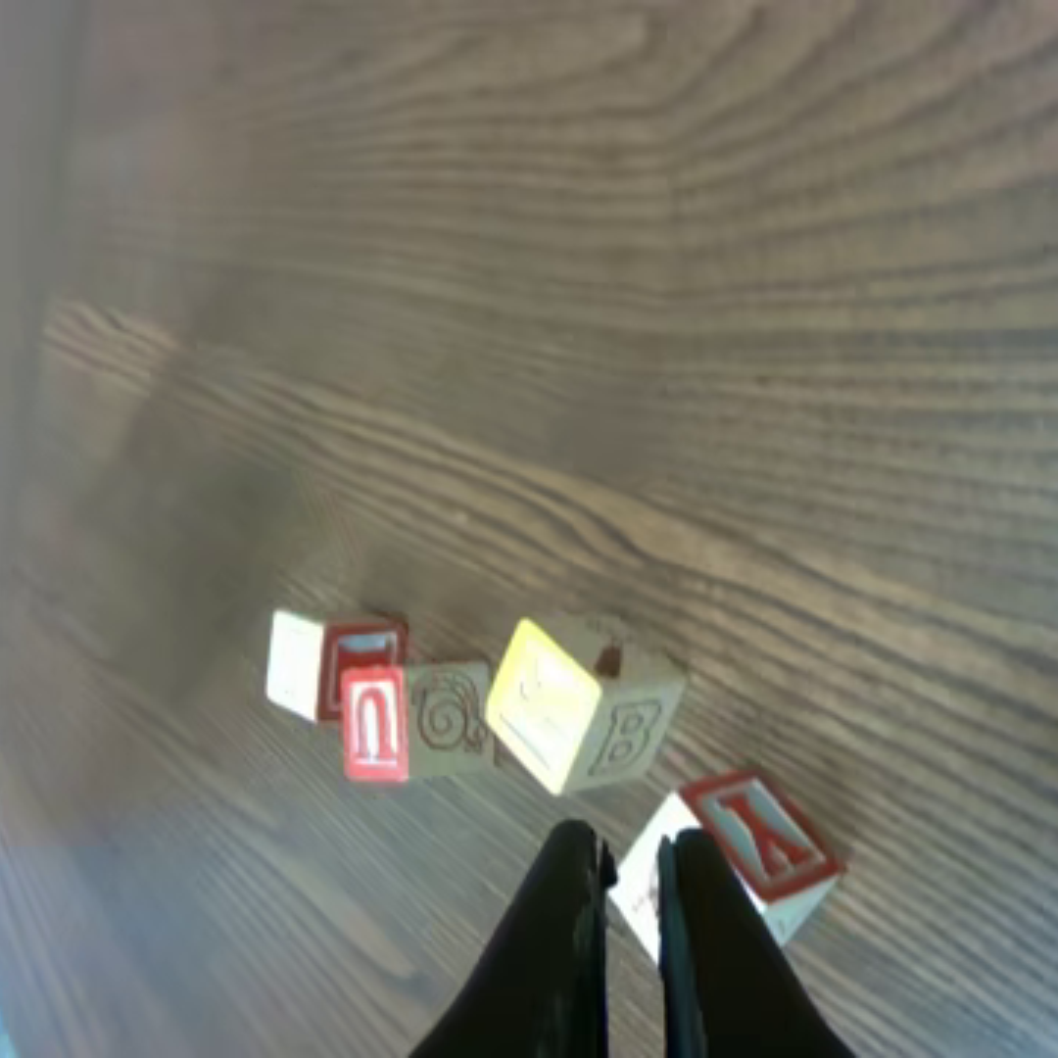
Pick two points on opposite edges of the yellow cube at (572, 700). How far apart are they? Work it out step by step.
Physical size ≈ 4.1 cm
Opposite edges: (498, 670), (661, 737)
Apparent size = √((661 - 498)² + (737 - 670)²) = 176 px
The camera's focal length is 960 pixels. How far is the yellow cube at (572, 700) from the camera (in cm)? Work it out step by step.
Depth = focal length × physical size / apparent size = 960 × 4.1 / 176 = 22.4 cm
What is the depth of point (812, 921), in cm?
20.1
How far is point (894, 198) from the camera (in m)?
0.196
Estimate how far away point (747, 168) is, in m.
0.221
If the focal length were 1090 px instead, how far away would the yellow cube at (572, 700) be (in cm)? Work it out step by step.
Depth = focal length × physical size / apparent size = 1090 × 4.1 / 176 = 25.4 cm
